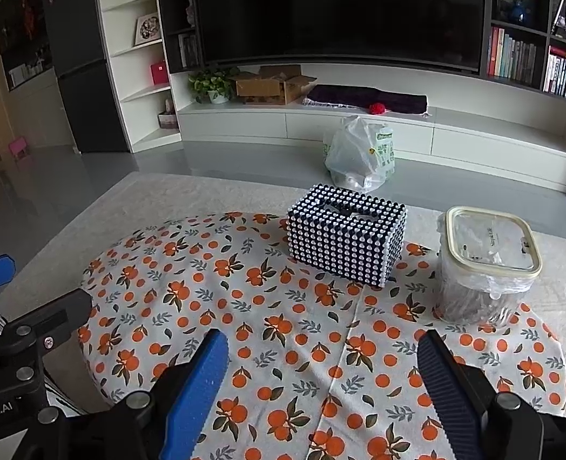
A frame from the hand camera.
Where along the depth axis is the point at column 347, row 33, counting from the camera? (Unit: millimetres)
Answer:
1530mm.
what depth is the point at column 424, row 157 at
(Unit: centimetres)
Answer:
174cm.
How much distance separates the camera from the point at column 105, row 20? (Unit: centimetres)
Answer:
178cm.
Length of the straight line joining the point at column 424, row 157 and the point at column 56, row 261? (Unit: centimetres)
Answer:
205cm.
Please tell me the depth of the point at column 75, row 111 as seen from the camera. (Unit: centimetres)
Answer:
242cm.
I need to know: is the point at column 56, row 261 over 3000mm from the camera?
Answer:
No.
